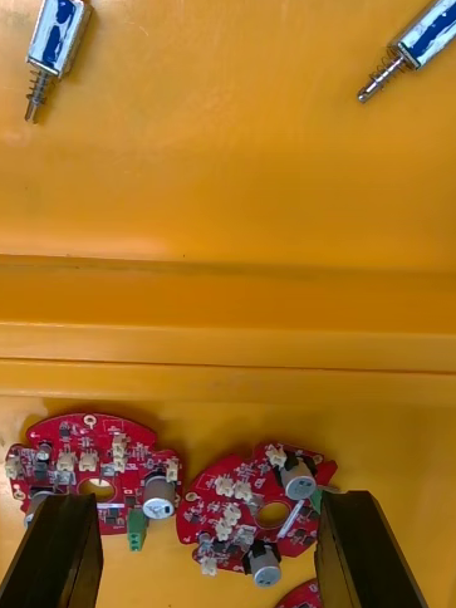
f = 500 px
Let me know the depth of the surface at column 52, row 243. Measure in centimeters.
roughly 22.7 centimeters
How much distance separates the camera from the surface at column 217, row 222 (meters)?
roughly 0.228 meters
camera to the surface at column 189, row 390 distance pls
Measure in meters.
roughly 0.184 meters
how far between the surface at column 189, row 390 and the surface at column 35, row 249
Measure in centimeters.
roughly 10.4 centimeters
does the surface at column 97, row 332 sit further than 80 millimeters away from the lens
yes
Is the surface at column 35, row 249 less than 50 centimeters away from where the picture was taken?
yes
